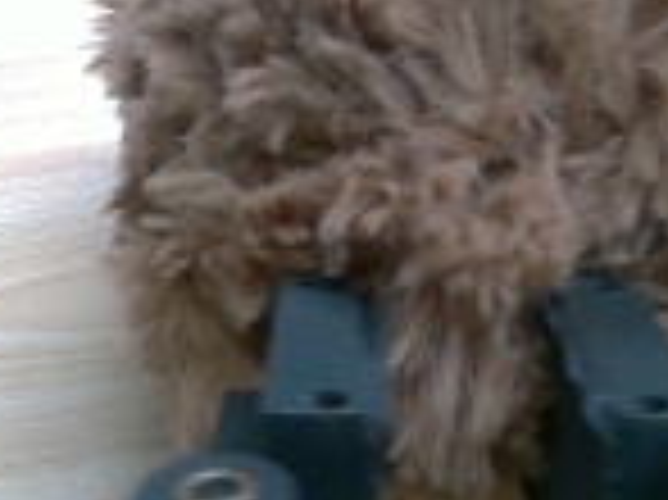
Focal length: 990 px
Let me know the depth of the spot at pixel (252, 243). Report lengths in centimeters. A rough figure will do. 11 cm.
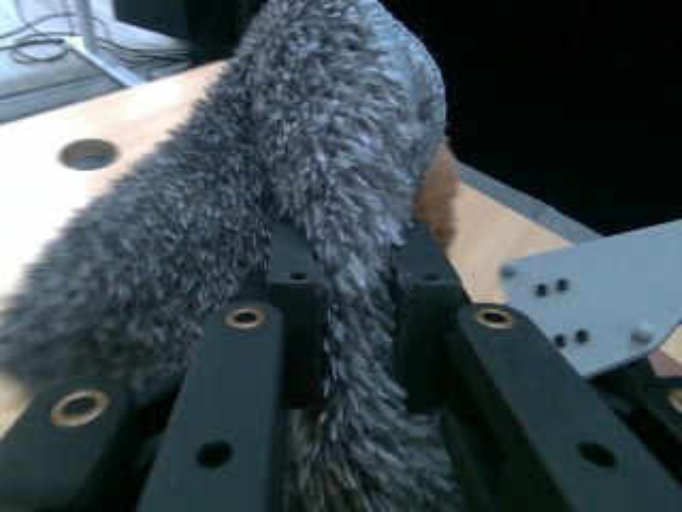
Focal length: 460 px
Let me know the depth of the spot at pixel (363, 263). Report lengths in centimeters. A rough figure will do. 9 cm.
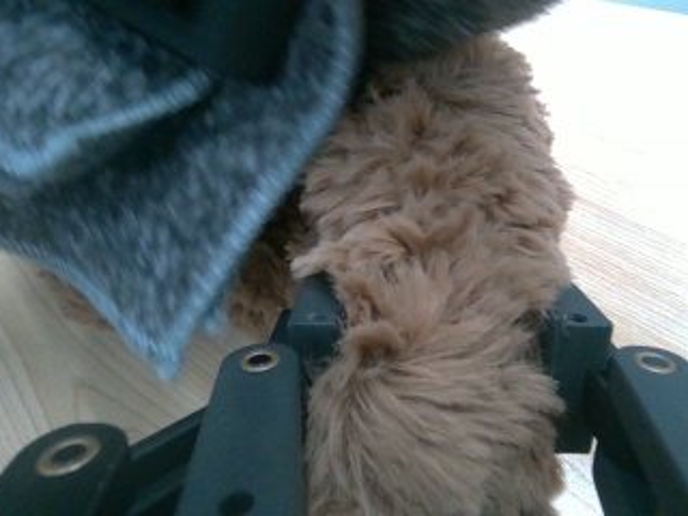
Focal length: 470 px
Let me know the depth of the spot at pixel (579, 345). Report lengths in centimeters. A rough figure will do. 7 cm.
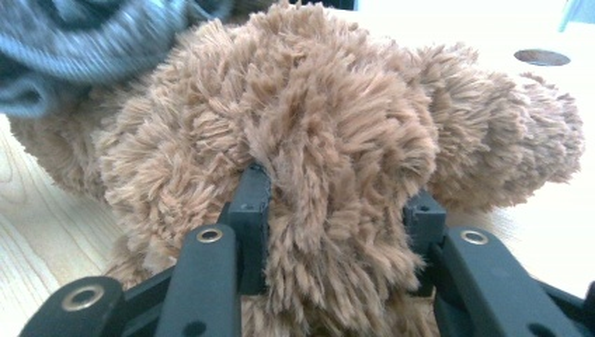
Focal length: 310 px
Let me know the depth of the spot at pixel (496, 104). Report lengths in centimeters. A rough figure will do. 10 cm.
